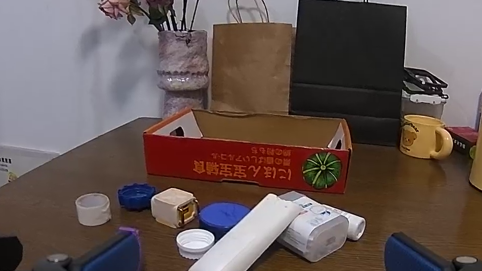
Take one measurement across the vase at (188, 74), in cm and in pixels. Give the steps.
Physical span ≈ 12.7 cm
Opposite edges: (158, 74), (208, 74)
Span in the image = 208 − 158 = 50 px
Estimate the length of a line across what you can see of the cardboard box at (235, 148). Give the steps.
Physical span ≈ 32.9 cm
Opposite edges: (144, 141), (349, 157)
Span in the image = √((349 − 144)² + (157 − 141)²) = 206 px
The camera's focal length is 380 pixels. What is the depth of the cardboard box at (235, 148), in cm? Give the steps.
Distance = focal length × physical span ÷ span in the image = 380 × 32.9 ÷ 206 = 60.7 cm
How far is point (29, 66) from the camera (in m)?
1.102
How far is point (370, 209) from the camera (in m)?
0.525
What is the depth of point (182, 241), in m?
0.391
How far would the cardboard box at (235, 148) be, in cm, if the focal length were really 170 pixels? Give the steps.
Distance = focal length × physical span ÷ span in the image = 170 × 32.9 ÷ 206 = 27.2 cm
